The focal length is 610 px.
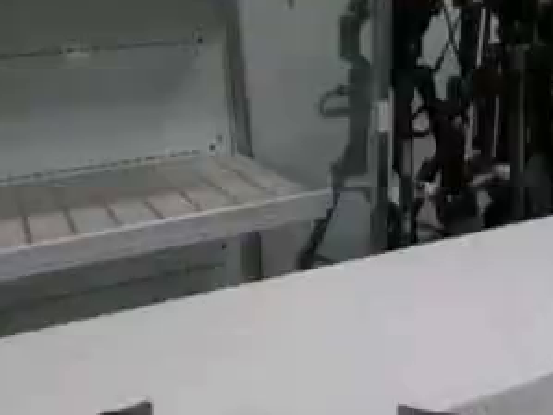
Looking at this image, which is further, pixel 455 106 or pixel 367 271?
pixel 455 106

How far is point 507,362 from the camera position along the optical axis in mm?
337

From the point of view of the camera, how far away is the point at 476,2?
967mm

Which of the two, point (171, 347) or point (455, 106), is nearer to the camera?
point (171, 347)

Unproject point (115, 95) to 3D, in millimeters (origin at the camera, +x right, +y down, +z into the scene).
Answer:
(-292, -200, 1110)

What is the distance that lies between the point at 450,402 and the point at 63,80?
3.102 ft

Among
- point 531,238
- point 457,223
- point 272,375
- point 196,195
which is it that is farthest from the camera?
point 457,223

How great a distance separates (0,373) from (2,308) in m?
0.812

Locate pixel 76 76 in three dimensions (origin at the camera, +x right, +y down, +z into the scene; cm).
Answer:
(-35.1, -22.6, 107.4)

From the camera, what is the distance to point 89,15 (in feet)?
3.491

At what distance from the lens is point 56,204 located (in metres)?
0.936

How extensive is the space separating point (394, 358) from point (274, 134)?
926 millimetres

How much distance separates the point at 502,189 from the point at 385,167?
1.727 ft

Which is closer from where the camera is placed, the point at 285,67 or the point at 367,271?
the point at 367,271

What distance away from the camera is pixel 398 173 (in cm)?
109.4

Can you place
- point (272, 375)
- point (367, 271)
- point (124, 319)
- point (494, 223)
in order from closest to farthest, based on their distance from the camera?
point (272, 375), point (124, 319), point (367, 271), point (494, 223)

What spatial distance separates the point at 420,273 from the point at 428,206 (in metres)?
0.682

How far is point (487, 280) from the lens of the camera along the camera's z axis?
0.441m

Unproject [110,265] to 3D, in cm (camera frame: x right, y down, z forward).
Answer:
(-31.9, 11.2, 114.6)

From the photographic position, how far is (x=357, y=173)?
1343mm

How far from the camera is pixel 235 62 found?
1174mm

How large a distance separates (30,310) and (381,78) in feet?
2.458

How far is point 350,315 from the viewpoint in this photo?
397 mm
